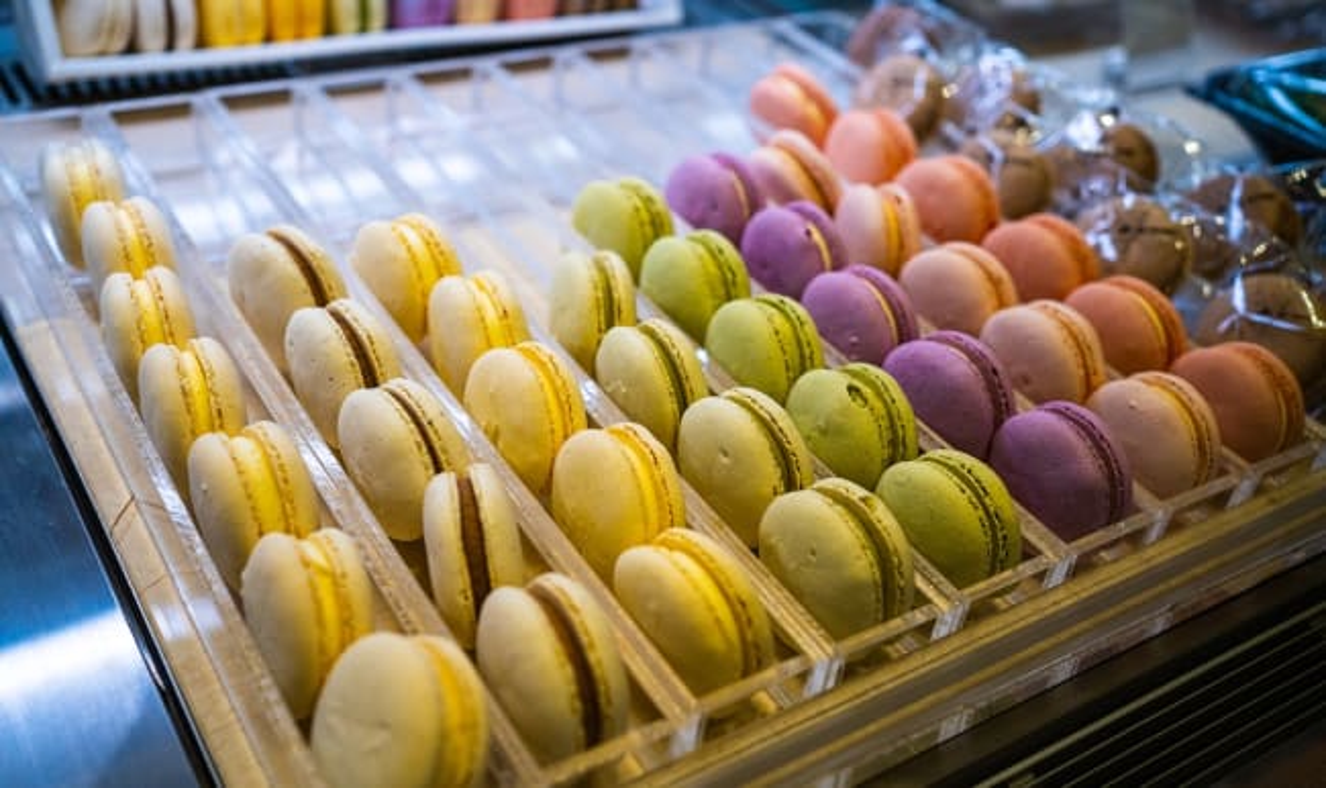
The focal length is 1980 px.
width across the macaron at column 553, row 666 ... 43 mm
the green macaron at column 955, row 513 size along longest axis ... 43 mm
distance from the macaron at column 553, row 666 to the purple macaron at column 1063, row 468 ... 177 mm
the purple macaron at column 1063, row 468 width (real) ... 44 mm
